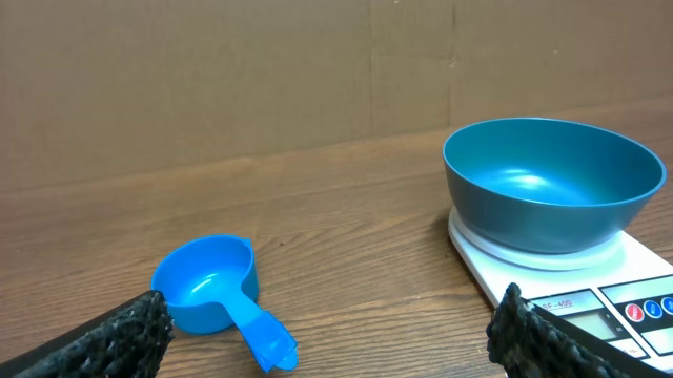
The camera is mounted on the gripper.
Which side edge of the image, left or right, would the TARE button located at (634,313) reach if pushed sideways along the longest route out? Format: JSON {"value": "left"}
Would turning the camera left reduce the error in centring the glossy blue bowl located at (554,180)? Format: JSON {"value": "no"}
